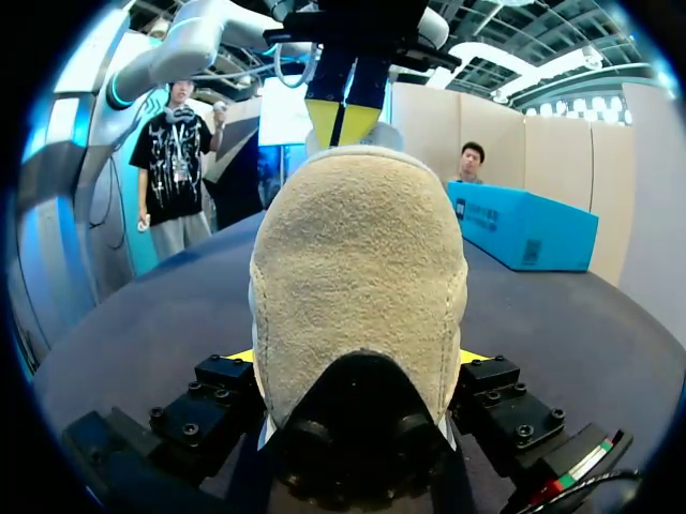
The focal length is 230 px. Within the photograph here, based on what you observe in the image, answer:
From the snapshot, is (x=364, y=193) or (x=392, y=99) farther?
(x=392, y=99)

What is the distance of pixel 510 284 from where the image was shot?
0.28m

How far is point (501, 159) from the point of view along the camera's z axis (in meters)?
1.72

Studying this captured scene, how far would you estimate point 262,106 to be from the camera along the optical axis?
140.6 cm

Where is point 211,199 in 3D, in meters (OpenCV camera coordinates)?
(-1.516, -0.657, 1.912)

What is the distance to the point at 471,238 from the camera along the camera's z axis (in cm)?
49.3

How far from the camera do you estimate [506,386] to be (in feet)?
0.21

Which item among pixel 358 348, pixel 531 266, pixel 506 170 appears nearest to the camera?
pixel 358 348

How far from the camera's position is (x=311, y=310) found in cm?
6.4

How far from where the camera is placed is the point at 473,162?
4.873ft

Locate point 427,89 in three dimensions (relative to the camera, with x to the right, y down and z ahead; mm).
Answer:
(627, -1589, 1539)

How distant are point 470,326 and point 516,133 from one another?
2474mm

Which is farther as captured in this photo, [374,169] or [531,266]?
[531,266]

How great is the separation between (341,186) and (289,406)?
7.2 cm

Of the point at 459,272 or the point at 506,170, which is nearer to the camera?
the point at 459,272

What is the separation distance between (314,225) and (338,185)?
0.01m

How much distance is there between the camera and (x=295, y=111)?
57.62 inches

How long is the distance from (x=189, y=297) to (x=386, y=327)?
0.26 meters

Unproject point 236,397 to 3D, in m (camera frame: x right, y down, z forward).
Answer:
(-0.043, 0.047, 0.060)

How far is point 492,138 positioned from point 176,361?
2.46m

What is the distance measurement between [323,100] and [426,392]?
0.15m

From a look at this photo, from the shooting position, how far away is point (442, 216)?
0.230 ft

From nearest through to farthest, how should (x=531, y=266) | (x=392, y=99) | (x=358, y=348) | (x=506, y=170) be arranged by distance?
(x=358, y=348) → (x=531, y=266) → (x=392, y=99) → (x=506, y=170)
